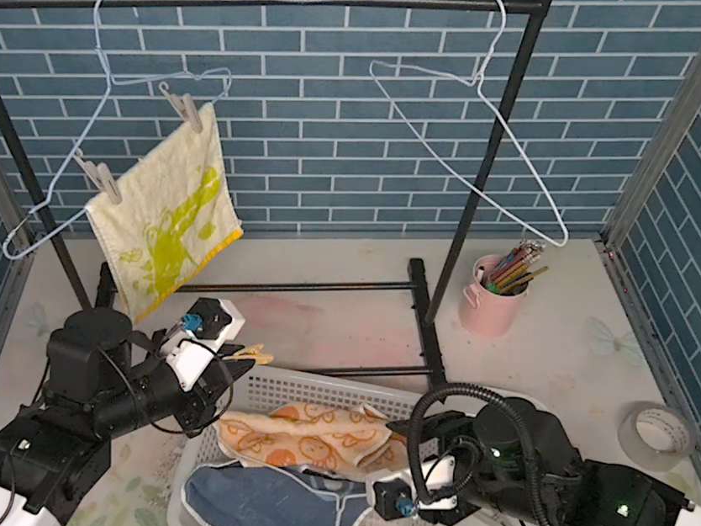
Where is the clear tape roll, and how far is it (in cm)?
(660, 438), 96.5 cm
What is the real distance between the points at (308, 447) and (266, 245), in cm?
49.0
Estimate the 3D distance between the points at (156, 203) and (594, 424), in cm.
75.3
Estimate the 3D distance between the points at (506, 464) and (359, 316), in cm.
59.9
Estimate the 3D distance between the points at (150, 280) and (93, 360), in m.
0.381
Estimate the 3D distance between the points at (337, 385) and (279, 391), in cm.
8.9
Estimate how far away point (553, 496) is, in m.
0.526
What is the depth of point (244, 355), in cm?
69.0
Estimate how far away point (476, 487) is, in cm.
60.6
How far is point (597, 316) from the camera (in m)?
1.118
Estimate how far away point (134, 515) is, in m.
0.884
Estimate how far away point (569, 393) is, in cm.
101.8
